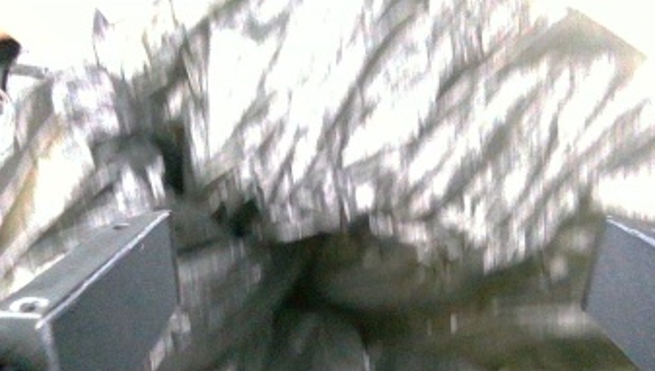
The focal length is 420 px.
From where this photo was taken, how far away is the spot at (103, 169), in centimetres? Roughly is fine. approx. 14 centimetres
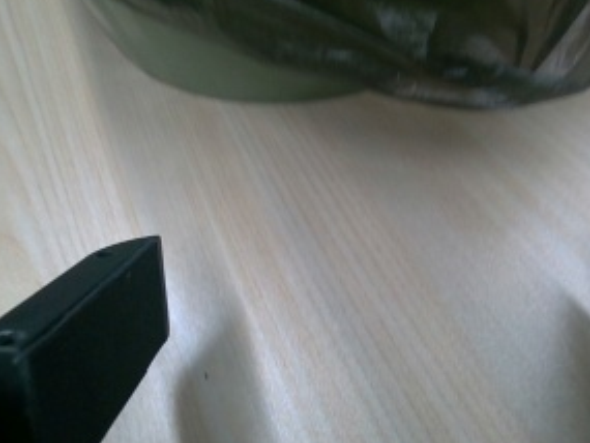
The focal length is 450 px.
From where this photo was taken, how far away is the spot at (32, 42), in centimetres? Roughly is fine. approx. 17 centimetres
